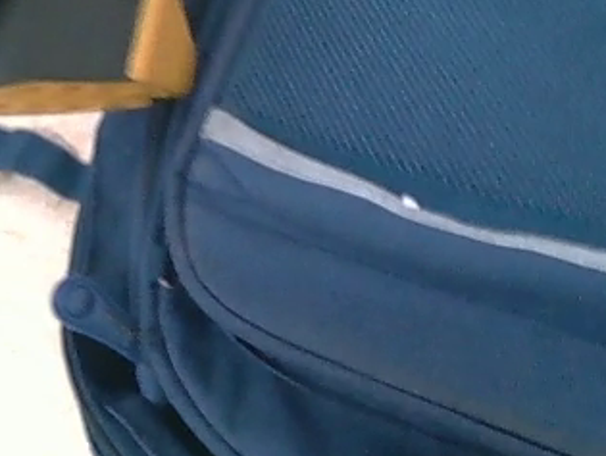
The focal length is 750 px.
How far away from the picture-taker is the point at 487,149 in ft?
0.625

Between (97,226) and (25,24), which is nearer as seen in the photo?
(25,24)

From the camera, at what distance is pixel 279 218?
0.645ft

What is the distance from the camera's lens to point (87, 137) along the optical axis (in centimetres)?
33.6

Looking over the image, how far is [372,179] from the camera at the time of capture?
194mm

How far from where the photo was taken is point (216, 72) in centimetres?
21.8

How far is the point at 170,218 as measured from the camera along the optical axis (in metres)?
0.202

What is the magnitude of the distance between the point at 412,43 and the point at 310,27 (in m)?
0.030

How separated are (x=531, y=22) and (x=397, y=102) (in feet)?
0.137

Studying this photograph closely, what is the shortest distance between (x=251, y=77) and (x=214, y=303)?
0.066 meters

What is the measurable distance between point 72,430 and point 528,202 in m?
0.193

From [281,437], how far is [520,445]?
5.7cm

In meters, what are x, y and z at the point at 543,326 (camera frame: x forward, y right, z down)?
(0.175, 0.056, 0.023)

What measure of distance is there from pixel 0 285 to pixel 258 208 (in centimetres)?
17.3

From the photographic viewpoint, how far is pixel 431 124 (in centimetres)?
19.6

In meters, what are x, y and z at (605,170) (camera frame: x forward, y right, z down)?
(0.182, 0.073, -0.014)

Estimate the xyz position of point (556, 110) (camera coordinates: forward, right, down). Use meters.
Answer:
(0.190, 0.064, -0.030)

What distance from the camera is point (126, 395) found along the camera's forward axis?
203 mm

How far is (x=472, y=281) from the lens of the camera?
181mm
